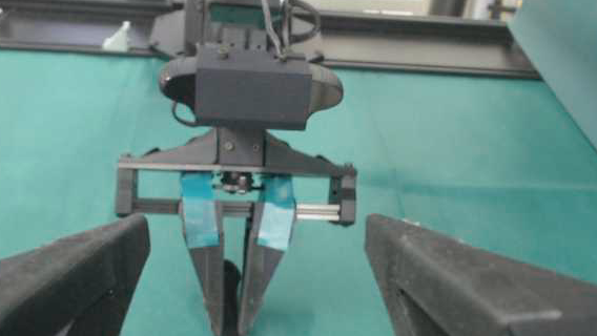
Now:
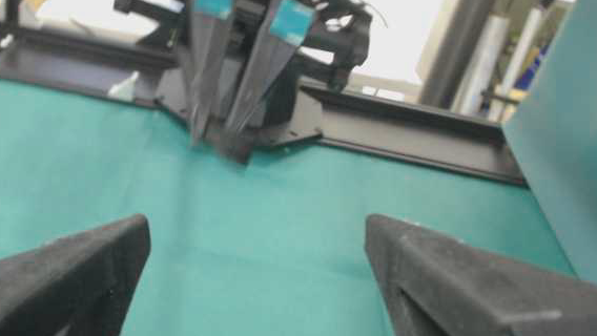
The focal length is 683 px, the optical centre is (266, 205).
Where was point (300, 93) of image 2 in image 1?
[296, 23]
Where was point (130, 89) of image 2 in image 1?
[124, 40]
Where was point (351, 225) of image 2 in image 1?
[364, 139]
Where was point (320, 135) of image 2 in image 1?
[321, 58]
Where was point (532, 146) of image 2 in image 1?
[542, 37]
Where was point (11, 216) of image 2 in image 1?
[21, 175]
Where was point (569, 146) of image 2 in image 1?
[579, 29]
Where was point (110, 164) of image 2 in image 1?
[113, 114]
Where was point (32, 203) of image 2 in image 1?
[40, 160]
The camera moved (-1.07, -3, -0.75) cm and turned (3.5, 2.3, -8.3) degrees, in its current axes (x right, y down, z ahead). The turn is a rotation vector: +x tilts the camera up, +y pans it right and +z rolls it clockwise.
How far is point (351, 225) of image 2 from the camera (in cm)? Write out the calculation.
Match in image 1: (364, 139)
Lens distortion: small
Without the rotation = (364, 139) rotated by (-3.5, -2.3, 8.3) degrees = (341, 194)
Shift in y = 194 - 225 = -31 px
Pixels from centre = 194 - 205 = -11 px
Depth = (focal length * move down - pixels from centre * move ahead) / shift = (683 * (-3) - (-11) * (-0.75)) / (-31) = (-2049 - 8.25) / (-31) = -2057.25 / (-31) = 66.4 cm
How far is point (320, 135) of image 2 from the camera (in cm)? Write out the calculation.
Match in image 1: (321, 58)
Lens distortion: small
Without the rotation = (321, 58) rotated by (-3.5, -2.3, 8.3) degrees = (310, 109)
Shift in y = 109 - 135 = -26 px
Pixels from centre = 109 - 205 = -96 px
Depth = (focal length * move down - pixels from centre * move ahead) / shift = (683 * (-3) - (-96) * (-0.75)) / (-26) = (-2049 - 72) / (-26) = -2121 / (-26) = 81.6 cm
